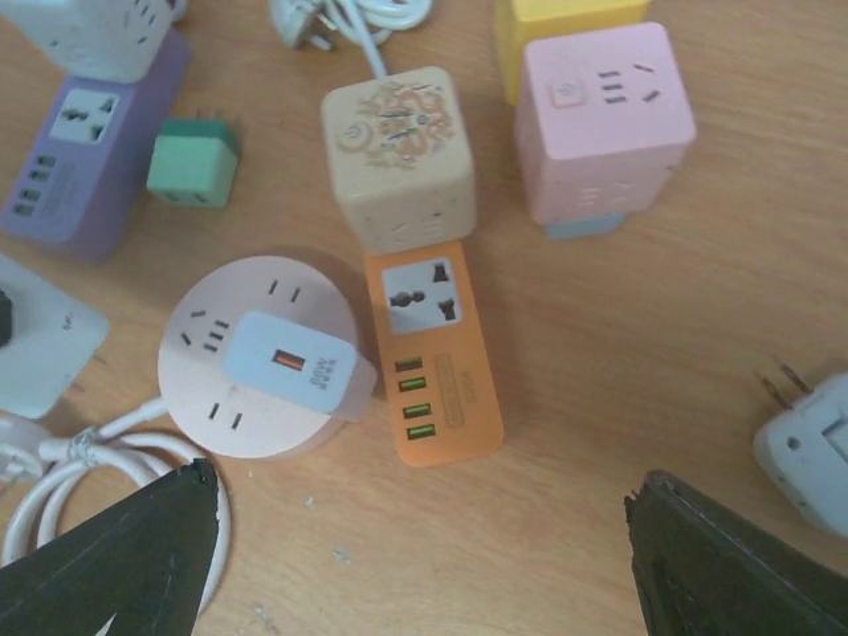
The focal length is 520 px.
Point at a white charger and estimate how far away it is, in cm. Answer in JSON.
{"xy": [263, 374], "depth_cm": 19.6}
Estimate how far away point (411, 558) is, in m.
0.25
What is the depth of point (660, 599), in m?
0.08
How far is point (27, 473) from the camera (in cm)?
26.9
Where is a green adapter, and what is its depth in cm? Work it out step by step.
Pixel: (195, 151)
Opposite edges: (185, 206), (203, 120)
Apparent size = √((203 − 185)² + (206 − 120)²) = 88 px
Actual size ≈ 5.0 cm
Depth = focal length × actual size / apparent size = 520 × 5.0 / 88 = 29.5 cm
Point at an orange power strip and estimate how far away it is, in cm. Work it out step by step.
Pixel: (440, 387)
Opposite edges: (410, 250), (455, 460)
Apparent size = √((455 − 410)² + (460 − 250)²) = 215 px
Actual size ≈ 10.1 cm
Depth = focal length × actual size / apparent size = 520 × 10.1 / 215 = 24.4 cm
